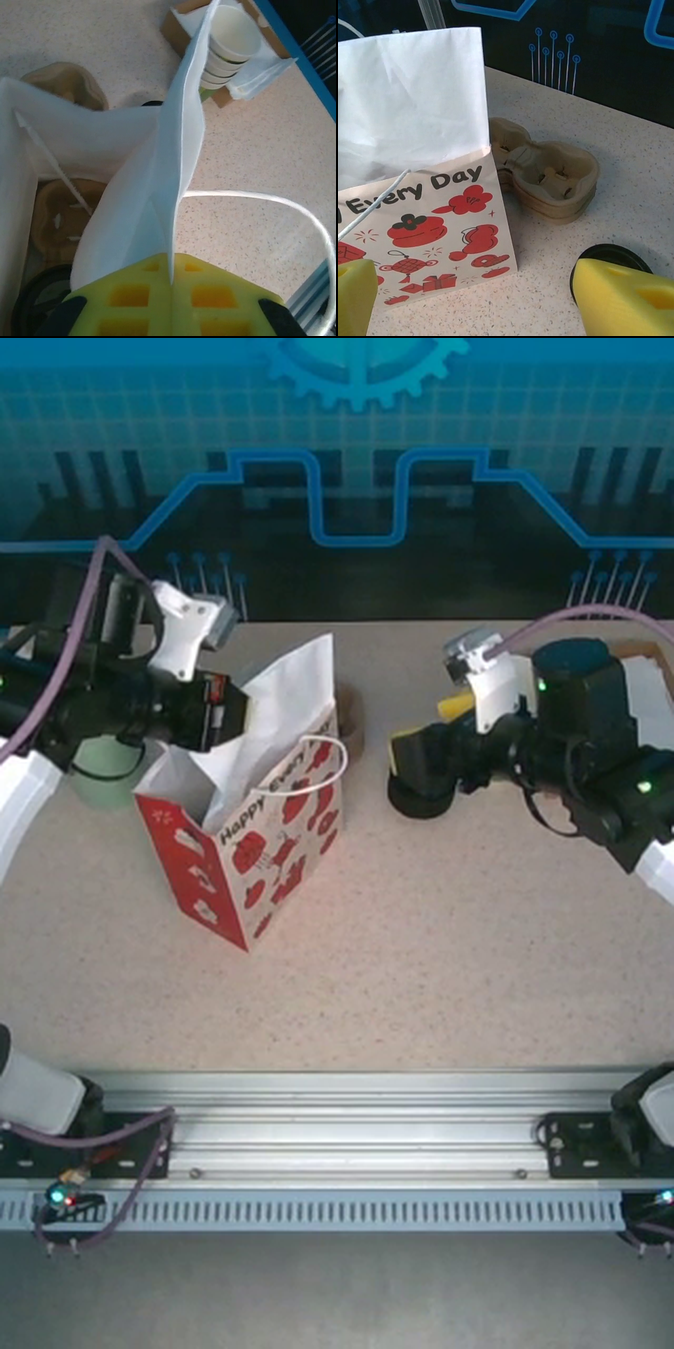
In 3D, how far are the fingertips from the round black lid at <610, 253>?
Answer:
31.2 centimetres
